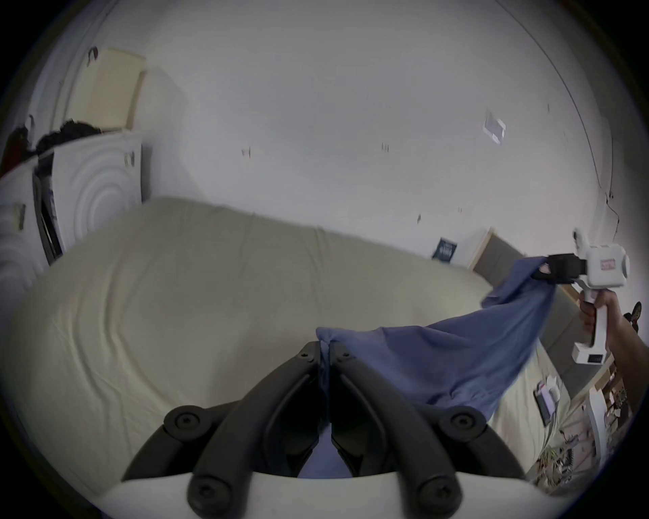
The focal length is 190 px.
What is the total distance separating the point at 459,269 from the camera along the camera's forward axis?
1.067 metres

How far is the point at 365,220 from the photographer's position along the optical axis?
99.7cm

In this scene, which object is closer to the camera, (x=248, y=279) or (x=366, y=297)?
(x=248, y=279)

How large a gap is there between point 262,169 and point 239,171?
4.58 inches

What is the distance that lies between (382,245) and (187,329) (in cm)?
91.6

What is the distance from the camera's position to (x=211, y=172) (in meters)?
0.808

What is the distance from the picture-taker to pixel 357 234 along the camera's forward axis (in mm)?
1025

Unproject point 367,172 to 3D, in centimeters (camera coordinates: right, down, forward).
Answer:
(21.3, -43.6, 87.6)

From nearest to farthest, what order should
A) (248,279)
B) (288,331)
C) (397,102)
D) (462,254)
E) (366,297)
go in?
(288,331) → (248,279) → (366,297) → (397,102) → (462,254)

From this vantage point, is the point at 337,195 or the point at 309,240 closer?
the point at 309,240

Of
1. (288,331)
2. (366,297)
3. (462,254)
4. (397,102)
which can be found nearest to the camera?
(288,331)

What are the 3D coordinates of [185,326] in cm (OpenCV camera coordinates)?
(-26.3, 12.5, 28.7)

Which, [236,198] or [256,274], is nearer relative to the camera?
[256,274]

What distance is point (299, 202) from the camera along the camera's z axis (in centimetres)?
92.7

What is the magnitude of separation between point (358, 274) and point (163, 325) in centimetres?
56.8

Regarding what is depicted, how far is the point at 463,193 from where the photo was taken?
3.085ft

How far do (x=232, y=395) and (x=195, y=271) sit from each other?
0.322 metres

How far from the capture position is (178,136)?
68.0 centimetres

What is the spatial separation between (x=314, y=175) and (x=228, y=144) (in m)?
0.461

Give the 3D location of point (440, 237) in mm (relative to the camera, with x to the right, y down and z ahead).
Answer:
(735, -146, 1078)

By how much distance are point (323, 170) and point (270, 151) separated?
27.6cm

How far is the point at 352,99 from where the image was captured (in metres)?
0.688

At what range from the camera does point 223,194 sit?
34.21 inches
